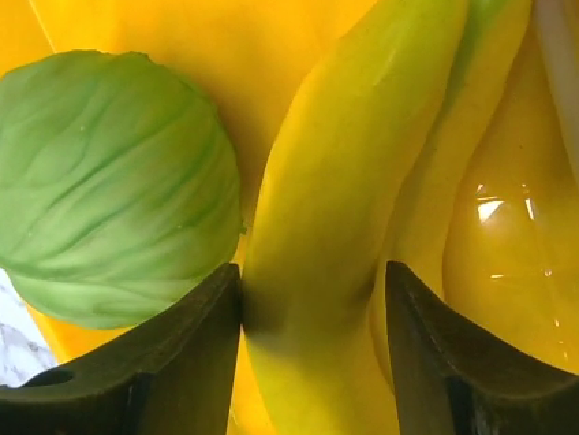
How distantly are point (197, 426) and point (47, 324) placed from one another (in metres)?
0.16

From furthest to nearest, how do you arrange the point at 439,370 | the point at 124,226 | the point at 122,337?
the point at 124,226 → the point at 122,337 → the point at 439,370

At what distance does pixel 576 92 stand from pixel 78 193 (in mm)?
136

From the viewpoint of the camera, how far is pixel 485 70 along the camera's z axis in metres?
0.12

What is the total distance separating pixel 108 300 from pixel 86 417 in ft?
0.39

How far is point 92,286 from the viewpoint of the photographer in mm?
169

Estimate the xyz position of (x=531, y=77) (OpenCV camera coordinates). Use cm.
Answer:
(6.7, -3.9, 14.2)

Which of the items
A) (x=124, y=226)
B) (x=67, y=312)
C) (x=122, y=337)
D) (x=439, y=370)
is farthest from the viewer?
(x=67, y=312)

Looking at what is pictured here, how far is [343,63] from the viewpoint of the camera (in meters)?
0.11

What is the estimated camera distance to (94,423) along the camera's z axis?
0.197 ft

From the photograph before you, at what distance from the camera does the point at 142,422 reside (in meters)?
0.07

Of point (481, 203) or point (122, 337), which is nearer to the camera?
point (122, 337)

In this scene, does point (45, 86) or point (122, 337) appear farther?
point (45, 86)

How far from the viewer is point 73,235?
0.524ft

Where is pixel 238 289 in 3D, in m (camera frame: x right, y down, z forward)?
(-0.013, 0.018, 0.137)

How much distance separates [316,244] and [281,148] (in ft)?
0.08

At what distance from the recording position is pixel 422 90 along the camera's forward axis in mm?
112

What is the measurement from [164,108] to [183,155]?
0.59 inches

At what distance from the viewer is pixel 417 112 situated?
0.373ft

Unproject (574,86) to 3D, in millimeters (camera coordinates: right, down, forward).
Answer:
(71, -33, 128)

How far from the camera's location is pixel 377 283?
13.5 cm

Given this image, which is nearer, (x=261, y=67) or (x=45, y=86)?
(x=45, y=86)

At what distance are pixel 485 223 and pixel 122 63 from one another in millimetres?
124
